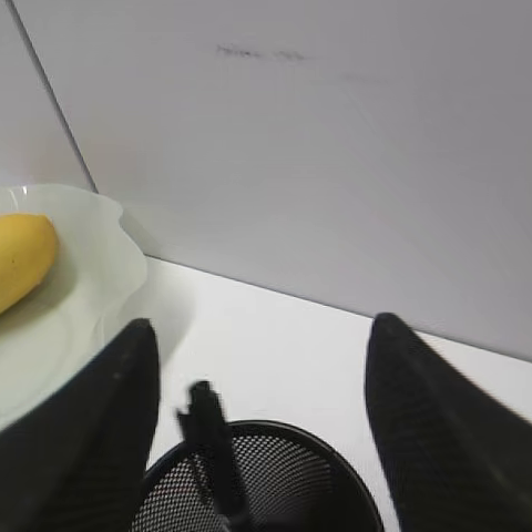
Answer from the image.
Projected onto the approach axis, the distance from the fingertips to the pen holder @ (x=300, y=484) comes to 0.056 meters.
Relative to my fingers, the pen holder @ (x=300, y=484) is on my right.
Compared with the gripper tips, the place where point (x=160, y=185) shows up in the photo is higher.
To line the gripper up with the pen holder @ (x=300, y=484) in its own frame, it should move 0.015 meters to the right and 0.100 meters down.
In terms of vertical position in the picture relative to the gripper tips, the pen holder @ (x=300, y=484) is further down.
